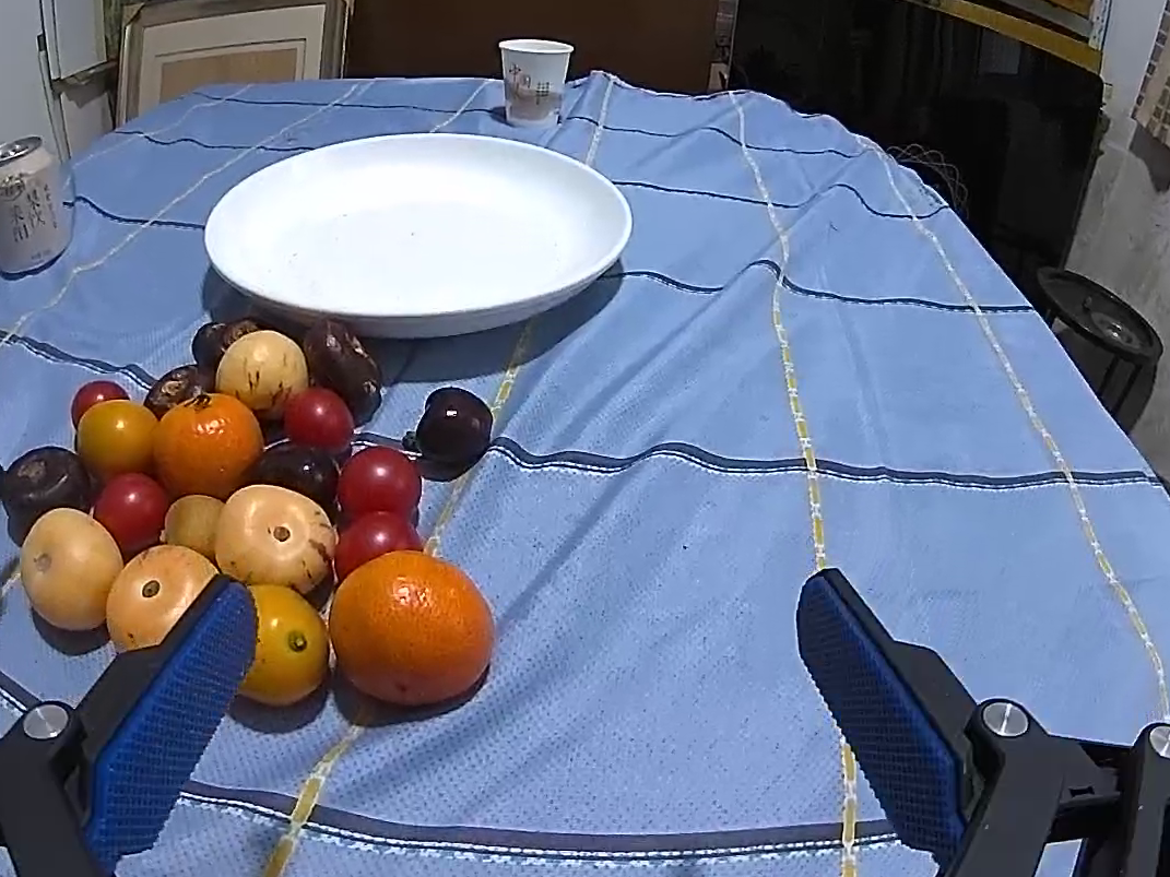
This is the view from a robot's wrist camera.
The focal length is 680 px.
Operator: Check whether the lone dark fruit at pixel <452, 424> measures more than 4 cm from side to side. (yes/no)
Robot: no
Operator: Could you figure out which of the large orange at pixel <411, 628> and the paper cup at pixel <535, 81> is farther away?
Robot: Probably the paper cup.
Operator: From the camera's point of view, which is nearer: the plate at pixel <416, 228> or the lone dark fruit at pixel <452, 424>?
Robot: That's the lone dark fruit.
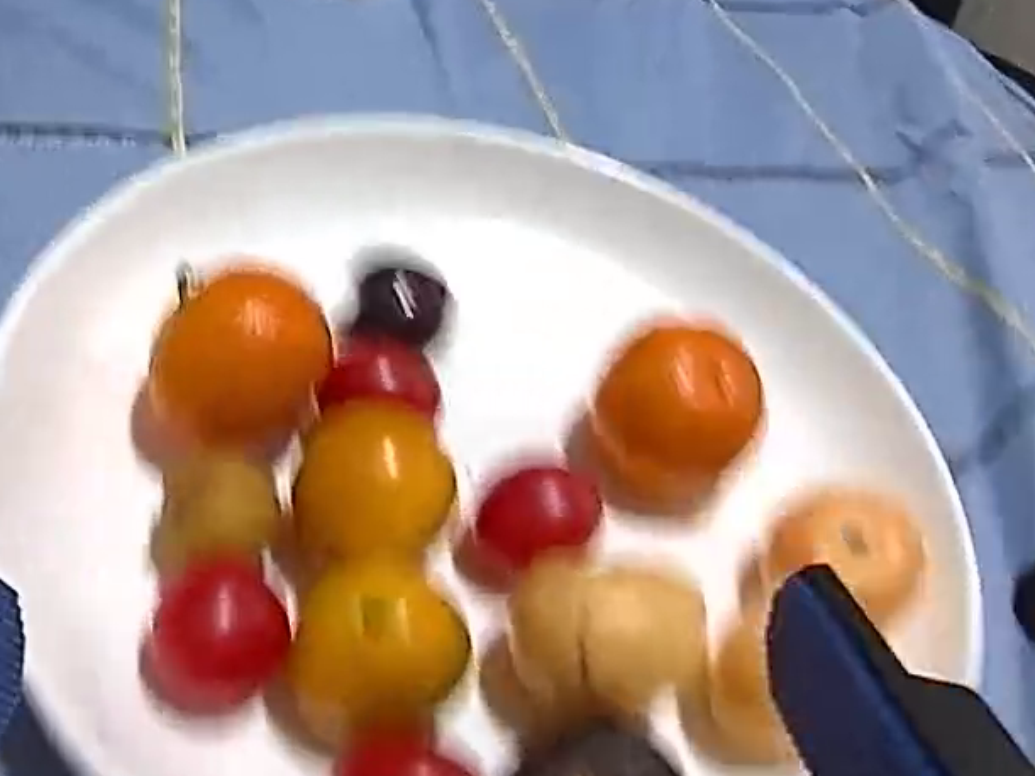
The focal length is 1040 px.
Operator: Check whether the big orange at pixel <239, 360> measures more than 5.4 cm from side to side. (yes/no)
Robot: no
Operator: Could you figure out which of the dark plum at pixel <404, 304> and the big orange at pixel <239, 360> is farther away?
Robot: Probably the dark plum.
